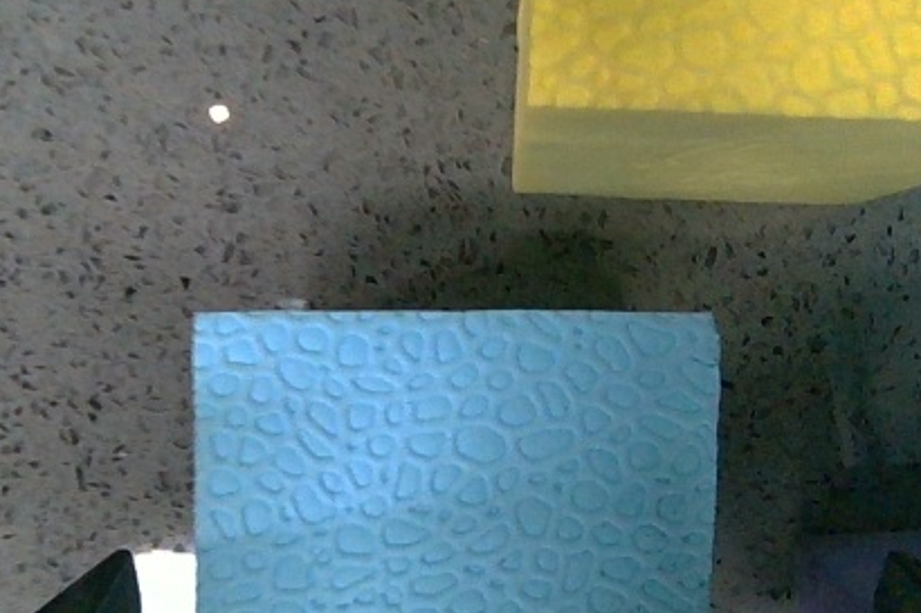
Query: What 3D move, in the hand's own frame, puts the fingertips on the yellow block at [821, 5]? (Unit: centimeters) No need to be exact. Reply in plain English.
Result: 3 cm to the right, 6 cm up and 1 cm forward to reach the yellow block at [821, 5].
